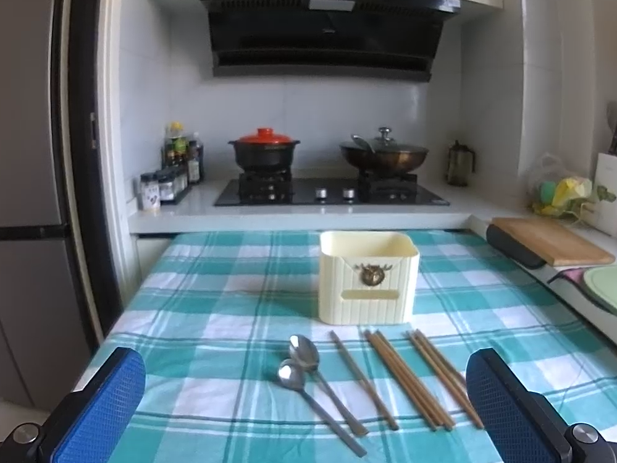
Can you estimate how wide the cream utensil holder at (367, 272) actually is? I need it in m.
Looks like 0.160 meters.
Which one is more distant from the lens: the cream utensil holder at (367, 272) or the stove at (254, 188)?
The farther one is the stove.
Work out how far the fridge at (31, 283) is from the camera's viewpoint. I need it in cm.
Depth: 102.3 centimeters.
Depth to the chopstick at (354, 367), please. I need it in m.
Maybe 0.524 meters.
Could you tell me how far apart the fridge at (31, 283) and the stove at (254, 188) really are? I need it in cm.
Looks like 84.3 centimeters.
